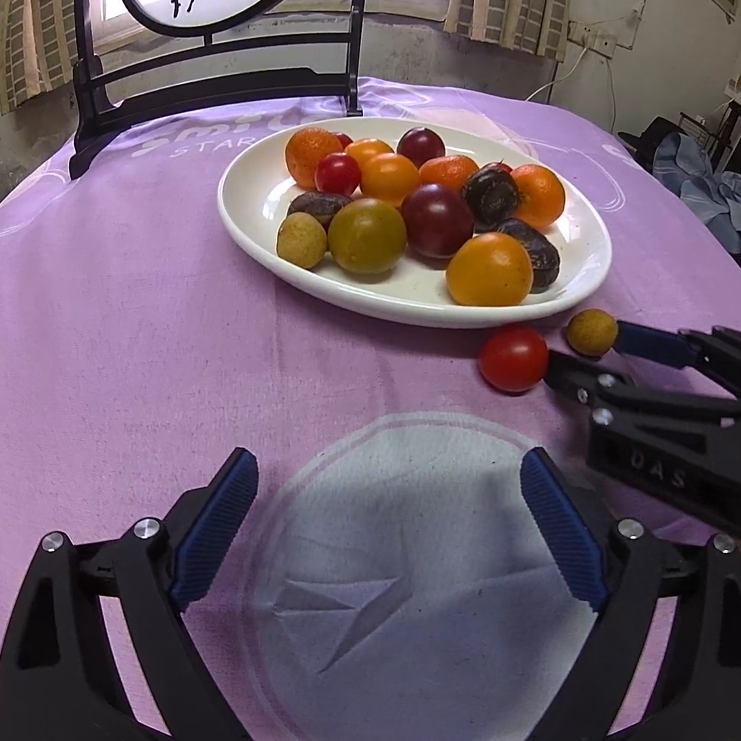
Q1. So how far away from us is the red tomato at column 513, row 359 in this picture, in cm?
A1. ~14.9 centimetres

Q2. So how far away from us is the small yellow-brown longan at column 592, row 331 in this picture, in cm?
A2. ~16.6 centimetres

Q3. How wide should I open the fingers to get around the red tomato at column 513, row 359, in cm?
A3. ~3.2 centimetres

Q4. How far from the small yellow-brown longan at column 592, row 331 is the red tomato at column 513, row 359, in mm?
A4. ~55 millimetres

